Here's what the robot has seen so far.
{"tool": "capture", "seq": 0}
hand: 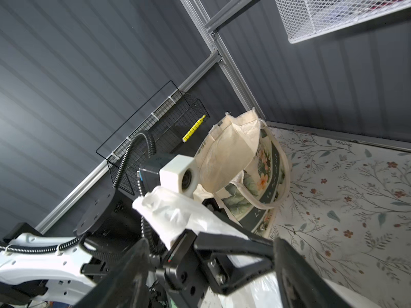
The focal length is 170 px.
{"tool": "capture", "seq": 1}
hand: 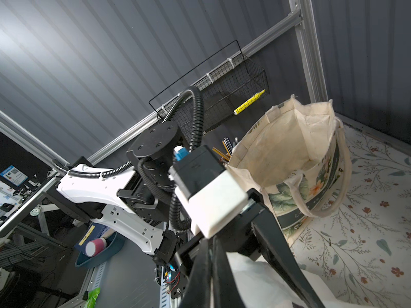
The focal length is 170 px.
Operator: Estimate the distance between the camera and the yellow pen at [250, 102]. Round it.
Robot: 0.54m
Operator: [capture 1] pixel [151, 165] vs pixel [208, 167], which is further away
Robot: pixel [151, 165]
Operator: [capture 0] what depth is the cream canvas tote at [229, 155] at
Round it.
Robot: 0.58m
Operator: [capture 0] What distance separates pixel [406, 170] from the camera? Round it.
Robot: 0.37m
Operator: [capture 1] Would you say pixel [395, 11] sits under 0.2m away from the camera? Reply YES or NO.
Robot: NO
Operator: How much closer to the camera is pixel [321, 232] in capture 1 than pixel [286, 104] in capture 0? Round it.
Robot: 0.23m
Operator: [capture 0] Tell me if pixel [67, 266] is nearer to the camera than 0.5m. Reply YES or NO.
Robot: YES
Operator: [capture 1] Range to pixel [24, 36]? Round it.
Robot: 0.51m
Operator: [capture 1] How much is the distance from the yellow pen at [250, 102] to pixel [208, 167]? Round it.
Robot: 0.49m
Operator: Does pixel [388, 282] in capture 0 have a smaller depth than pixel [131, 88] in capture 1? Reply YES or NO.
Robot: YES
